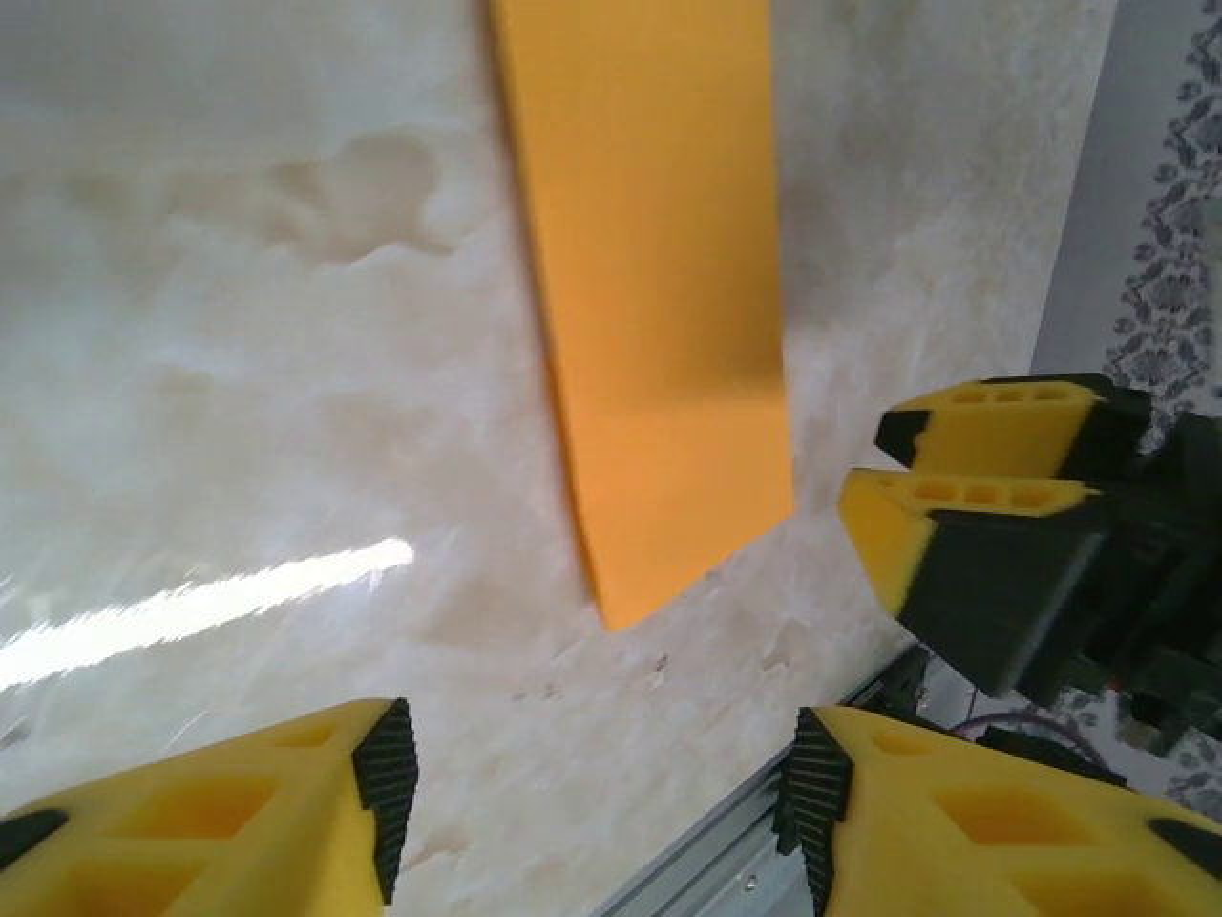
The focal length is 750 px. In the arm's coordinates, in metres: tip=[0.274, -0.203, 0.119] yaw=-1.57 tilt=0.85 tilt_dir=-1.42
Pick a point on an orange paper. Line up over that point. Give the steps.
Orange paper: at (638, 96)
Going straight down, the gripper lands at: (234, 509)
Error right in the image: about 0.126 m
Error up in the image: about 0.091 m
Image right, in the arm's axes = (cos(yaw), sin(yaw)) = (cos(-1.57), sin(-1.57)) = (0.001, -1.000)
Image up, in the arm's axes = (-sin(yaw), cos(yaw)) = (1.000, 0.001)
Move = error right * image right + error up * image up = 0.126 * (0.001, -1.000) + 0.091 * (1.000, 0.001) = (0.091, -0.126) m
Target = tip + move = (0.274, -0.203) + (0.091, -0.126) = (0.365, -0.329) m
Length of the move = sqrt(0.091^2 + (-0.126)^2) = 0.155 m
Already lined up (within 0.02 m)? 0.155 >= 0.02, so no
